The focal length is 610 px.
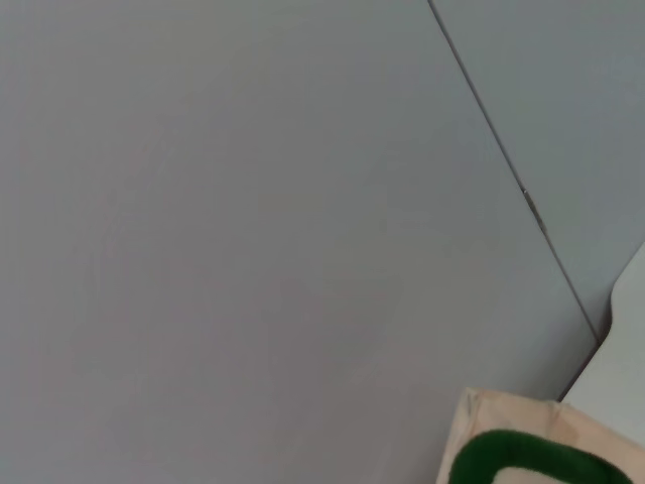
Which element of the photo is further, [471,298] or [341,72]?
[471,298]

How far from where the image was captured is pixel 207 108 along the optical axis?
335 mm

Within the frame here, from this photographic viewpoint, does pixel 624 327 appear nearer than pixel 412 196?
No

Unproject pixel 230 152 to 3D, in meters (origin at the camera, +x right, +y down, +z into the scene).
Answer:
(-0.048, -0.052, 0.348)

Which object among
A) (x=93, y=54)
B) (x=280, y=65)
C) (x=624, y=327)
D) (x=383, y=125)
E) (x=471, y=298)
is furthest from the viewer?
(x=624, y=327)

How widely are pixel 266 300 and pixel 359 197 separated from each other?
0.090 meters

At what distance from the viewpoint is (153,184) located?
1.082ft

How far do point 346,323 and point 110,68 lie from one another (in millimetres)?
217

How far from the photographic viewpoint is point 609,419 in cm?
48.0

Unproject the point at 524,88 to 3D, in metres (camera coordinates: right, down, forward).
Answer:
(0.152, -0.114, 0.450)

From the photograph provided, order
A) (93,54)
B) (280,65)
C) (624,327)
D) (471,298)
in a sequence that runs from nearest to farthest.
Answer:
(93,54) < (280,65) < (471,298) < (624,327)

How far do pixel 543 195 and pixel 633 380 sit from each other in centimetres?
16.4

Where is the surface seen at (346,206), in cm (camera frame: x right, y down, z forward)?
(2.0, -2.5, 39.6)

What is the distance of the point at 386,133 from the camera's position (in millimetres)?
398

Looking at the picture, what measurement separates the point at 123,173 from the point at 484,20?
259 millimetres

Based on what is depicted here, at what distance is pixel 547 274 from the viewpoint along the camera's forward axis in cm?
51.5

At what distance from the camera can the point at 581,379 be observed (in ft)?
1.695

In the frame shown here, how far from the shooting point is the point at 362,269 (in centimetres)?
41.5

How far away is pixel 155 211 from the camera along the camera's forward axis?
0.334 m

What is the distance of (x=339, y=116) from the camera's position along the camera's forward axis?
37.8cm

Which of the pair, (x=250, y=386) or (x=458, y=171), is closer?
(x=250, y=386)

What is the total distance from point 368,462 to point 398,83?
272 millimetres

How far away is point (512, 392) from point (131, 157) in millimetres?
374
